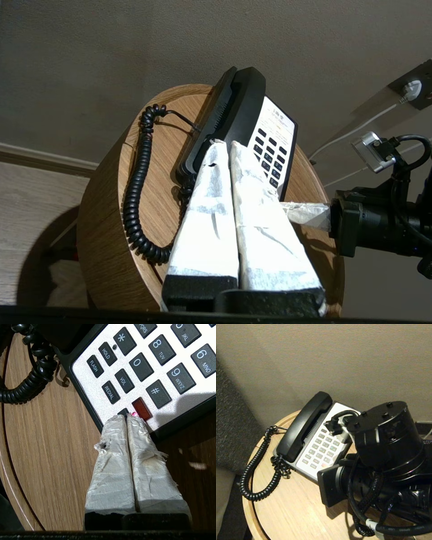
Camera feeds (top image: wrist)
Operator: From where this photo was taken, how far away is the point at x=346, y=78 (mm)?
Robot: around 659 mm
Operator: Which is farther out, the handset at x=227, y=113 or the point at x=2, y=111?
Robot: the point at x=2, y=111
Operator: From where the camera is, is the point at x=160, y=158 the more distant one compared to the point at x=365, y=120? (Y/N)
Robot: N
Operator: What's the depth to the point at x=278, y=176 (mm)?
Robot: around 417 mm
